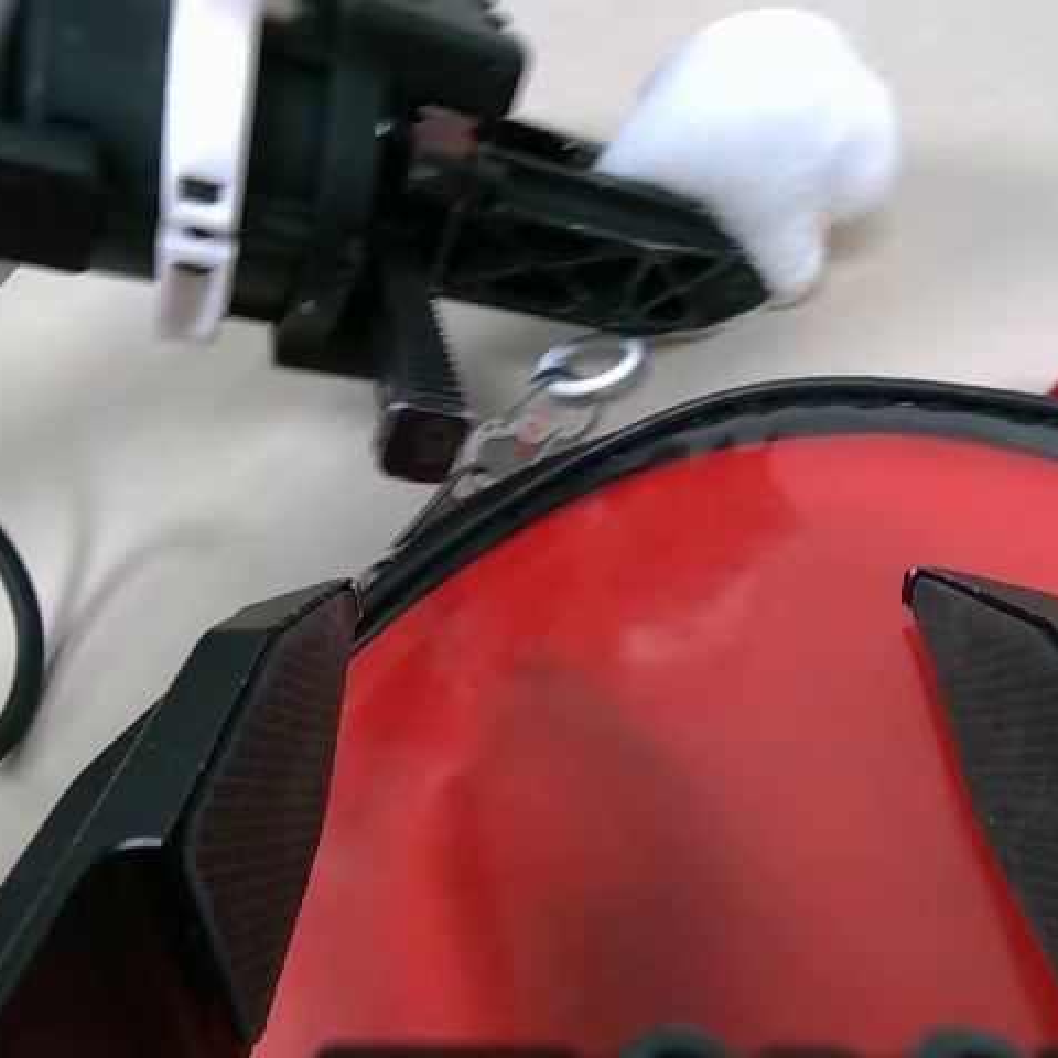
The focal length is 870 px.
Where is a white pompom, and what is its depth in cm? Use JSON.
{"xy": [765, 122], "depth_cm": 15.2}
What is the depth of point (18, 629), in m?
0.171
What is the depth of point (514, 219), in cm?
14.1
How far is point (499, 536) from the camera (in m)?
0.135
